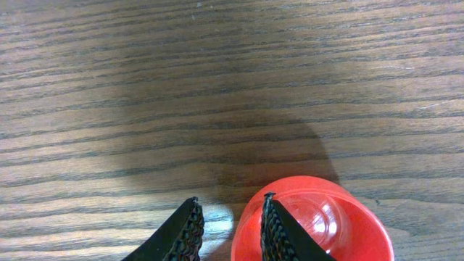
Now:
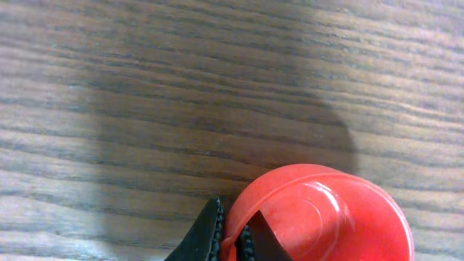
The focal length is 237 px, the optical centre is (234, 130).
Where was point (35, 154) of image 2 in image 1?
[202, 130]
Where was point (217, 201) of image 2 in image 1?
on the gripper
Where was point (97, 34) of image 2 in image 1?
[227, 34]
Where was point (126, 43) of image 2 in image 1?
[248, 35]
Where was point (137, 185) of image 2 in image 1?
[277, 138]
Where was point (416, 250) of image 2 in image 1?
out of view
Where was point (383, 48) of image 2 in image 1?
out of view
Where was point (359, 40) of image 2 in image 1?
out of view
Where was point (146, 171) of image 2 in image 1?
[281, 126]
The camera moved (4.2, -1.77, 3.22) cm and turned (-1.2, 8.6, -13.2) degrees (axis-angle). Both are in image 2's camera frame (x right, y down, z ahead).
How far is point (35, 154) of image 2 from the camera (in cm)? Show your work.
Match in image 1: (202, 130)
Lens distortion: small
Without the rotation = (202, 130) rotated by (1.2, -8.6, 13.2) degrees = (167, 113)
Parallax in x = 167 - 35 = 132 px
Pixels from centre = 167 - 234 = -67 px
Depth = (focal length * move right - pixels from centre * move ahead) / parallax = (237 * 4.2 - (-67) * 3.22) / 132 = (995.4 - (-215.74)) / 132 = 1211.14 / 132 = 9.2 cm
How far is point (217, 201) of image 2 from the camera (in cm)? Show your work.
Match in image 1: it moves with the camera, so can't triangulate
Depth by eye ≈ 9.4 cm
